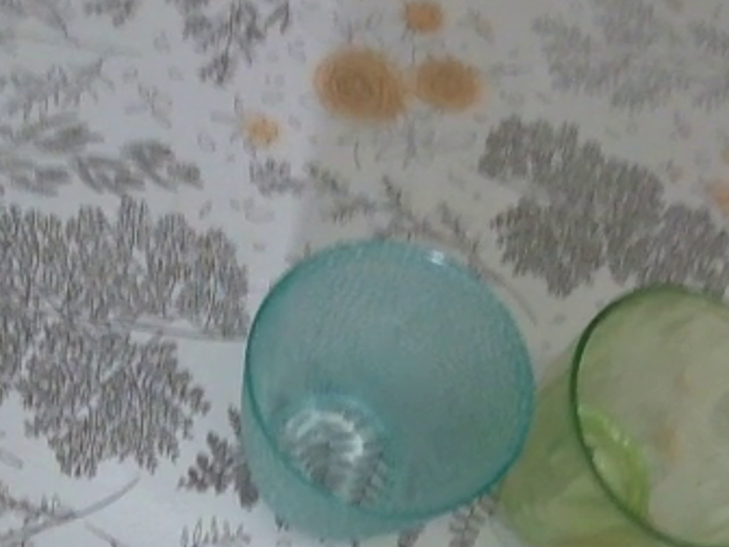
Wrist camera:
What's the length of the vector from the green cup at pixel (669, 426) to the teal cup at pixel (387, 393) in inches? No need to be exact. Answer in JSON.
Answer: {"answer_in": 4}
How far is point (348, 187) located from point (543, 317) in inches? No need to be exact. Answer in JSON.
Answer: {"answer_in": 4}
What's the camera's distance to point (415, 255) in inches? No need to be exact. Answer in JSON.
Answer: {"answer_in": 9}
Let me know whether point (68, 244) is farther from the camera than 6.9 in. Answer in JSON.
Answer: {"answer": true}
